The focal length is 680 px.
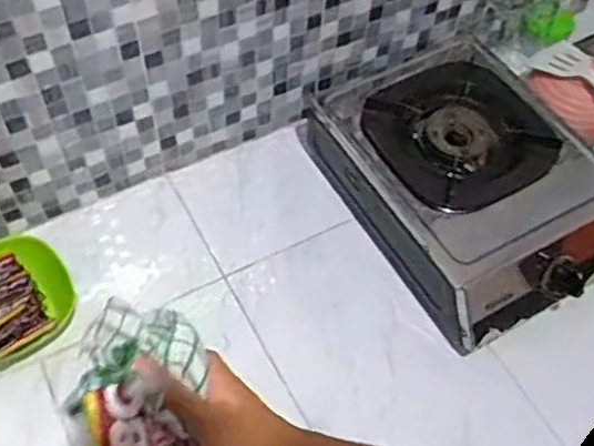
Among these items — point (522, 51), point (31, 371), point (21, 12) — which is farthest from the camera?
point (522, 51)

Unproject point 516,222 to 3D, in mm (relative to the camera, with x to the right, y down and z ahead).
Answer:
(256, -1, 806)

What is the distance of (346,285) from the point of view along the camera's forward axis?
2.846 ft

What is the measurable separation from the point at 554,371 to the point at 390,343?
7.52 inches

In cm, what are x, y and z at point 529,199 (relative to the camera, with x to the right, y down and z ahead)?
(27.4, -2.8, 81.8)

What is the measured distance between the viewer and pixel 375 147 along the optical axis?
2.814ft

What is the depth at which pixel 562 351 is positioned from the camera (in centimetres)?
80.8

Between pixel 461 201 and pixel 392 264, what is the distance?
4.80 inches

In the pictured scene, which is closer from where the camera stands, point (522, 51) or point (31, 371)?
point (31, 371)

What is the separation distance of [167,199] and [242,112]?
158 millimetres

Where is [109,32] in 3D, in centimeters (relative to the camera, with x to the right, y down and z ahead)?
(-20.6, -20.9, 74.6)

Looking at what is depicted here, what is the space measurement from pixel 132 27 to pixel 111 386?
0.504 meters

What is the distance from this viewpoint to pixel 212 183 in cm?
96.5

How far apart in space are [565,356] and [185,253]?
1.587 feet

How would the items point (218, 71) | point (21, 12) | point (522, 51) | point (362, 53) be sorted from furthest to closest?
point (522, 51) → point (362, 53) → point (218, 71) → point (21, 12)

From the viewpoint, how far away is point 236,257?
94.1 centimetres

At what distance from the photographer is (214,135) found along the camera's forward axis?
3.128 ft

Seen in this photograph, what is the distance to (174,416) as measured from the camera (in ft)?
1.259

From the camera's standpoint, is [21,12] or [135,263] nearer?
[21,12]

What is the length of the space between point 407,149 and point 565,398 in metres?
0.346

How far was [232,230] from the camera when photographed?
95.8 centimetres

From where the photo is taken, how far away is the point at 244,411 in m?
0.413

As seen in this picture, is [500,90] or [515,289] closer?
[515,289]
